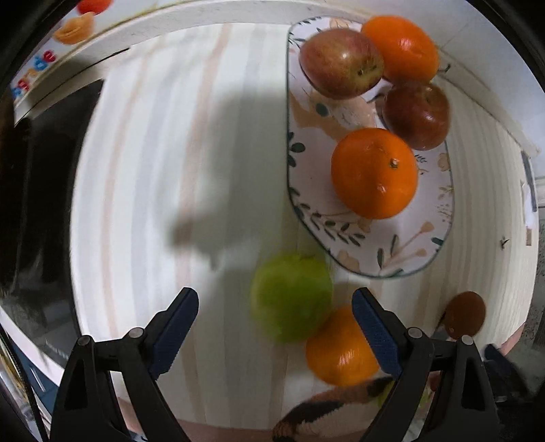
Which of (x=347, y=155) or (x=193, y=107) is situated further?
(x=193, y=107)

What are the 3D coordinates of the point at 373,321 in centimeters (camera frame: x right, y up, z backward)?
(4.5, -4.2, -8.2)

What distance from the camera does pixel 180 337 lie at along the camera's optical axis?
0.267 feet

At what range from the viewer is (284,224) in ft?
0.510

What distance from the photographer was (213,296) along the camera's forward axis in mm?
152

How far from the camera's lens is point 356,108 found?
0.152 m

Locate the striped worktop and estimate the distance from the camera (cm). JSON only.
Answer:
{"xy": [177, 143], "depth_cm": 15.0}

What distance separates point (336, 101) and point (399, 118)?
57 mm

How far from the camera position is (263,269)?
12.6 cm

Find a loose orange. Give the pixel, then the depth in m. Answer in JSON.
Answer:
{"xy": [340, 350], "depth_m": 0.112}

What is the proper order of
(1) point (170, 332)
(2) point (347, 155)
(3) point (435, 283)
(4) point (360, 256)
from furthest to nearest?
(3) point (435, 283), (4) point (360, 256), (2) point (347, 155), (1) point (170, 332)

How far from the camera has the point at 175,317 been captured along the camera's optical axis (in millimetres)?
81

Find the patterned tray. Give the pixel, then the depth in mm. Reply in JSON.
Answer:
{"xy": [401, 258], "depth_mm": 139}

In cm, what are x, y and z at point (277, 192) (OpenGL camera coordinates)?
(0.2, 2.9, -15.5)

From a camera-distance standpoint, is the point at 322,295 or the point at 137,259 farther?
the point at 137,259

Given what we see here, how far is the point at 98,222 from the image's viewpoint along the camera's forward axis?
0.145 metres

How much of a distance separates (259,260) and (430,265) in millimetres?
169

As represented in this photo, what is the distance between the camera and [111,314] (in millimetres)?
145

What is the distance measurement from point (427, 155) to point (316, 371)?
0.211m

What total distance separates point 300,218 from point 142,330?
0.105 meters

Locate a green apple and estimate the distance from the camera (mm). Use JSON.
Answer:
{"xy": [291, 300], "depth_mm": 113}
